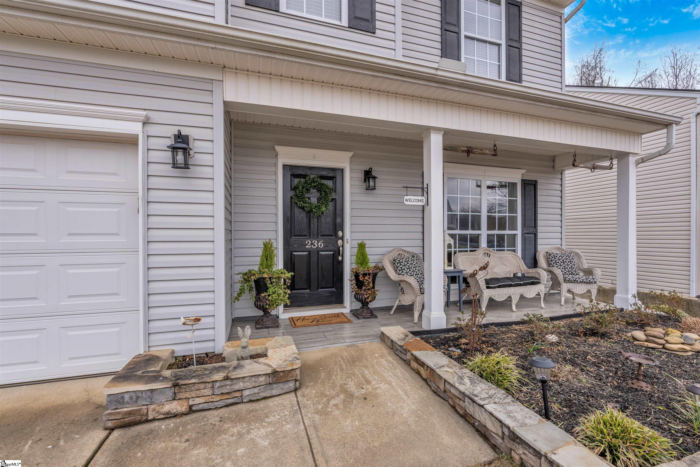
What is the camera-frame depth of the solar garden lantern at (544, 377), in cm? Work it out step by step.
Edges: (531, 358), (550, 419)
True size across the view: about 38.8 cm
Size in pixels = sqrt((550 - 531)^2 + (419 - 358)^2) = 64 px
Focal length: about 310 px
Distance from the camera = focal length * true size / size in pixels = 310 * 38.8 / 64 = 187.9 cm
